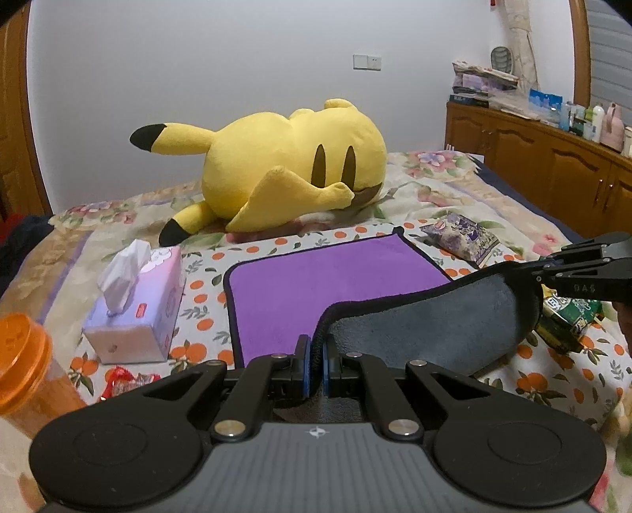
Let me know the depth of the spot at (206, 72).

Approximately 116.2 centimeters.

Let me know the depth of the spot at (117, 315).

Approximately 24.7 centimeters.

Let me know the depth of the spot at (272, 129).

Approximately 50.8 centimeters.

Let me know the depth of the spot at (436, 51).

Approximately 136.2 centimeters.

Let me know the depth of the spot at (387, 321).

Approximately 17.8 centimeters.

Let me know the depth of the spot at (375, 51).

Approximately 131.5 centimeters.

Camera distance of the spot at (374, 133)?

54.5 centimeters or so.

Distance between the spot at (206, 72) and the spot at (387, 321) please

Close to 156.8 centimeters.

